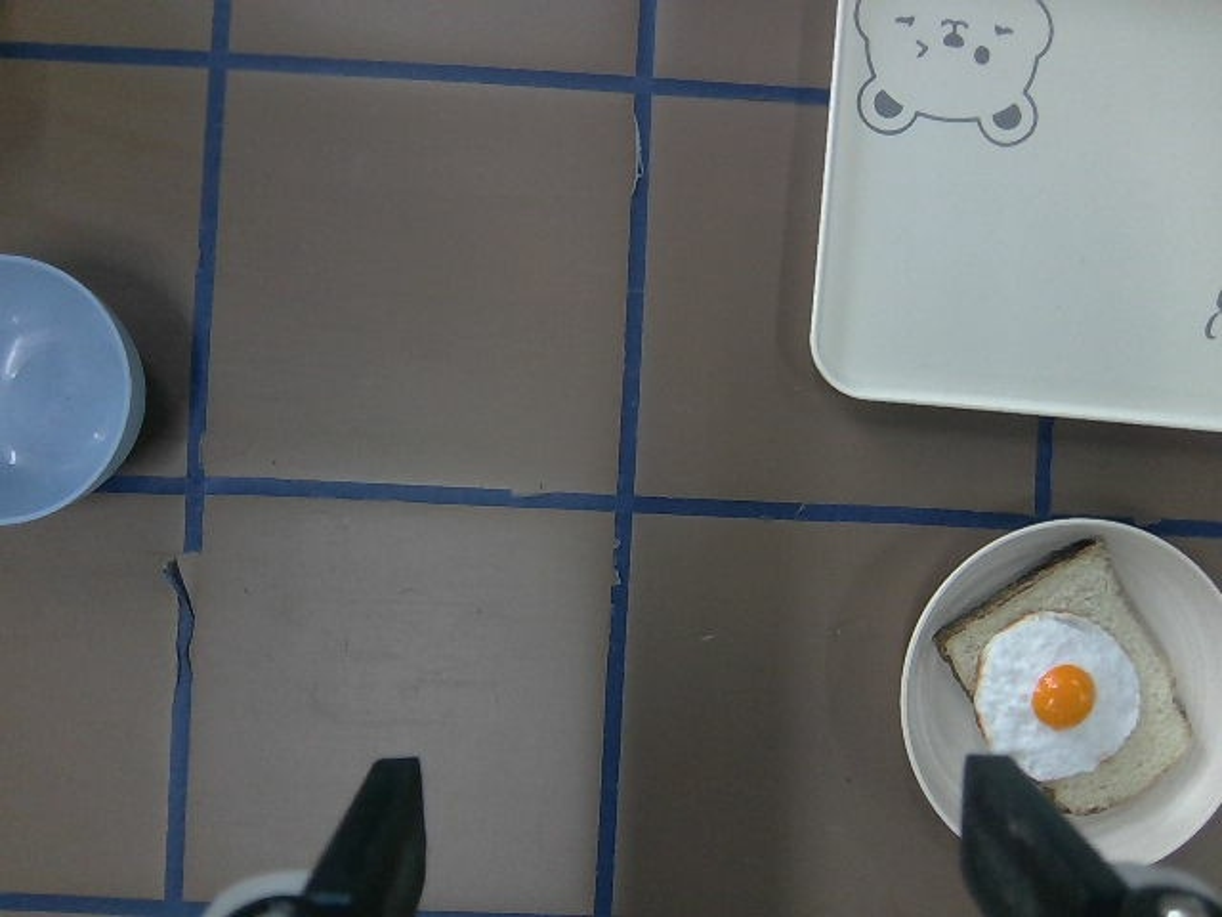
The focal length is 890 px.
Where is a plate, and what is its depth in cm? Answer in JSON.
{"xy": [1177, 600], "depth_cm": 49.5}
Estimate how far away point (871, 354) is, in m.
0.503
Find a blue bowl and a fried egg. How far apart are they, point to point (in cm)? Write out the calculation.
Blue bowl: pixel (69, 362), depth ≈ 48.2 cm
Fried egg: pixel (1058, 688), depth ≈ 47.4 cm
Gap in the image plane ≈ 56.4 cm
Depth gap = 48.2 - 47.4 = 0.8 cm
Total distance = √(gap in the image plane² + depth gap²) = √(56.4² + 0.8²) = 56.4 cm
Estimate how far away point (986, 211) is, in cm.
50.7
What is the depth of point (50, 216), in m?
0.491
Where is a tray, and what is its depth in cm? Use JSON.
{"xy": [1020, 224], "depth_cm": 50.7}
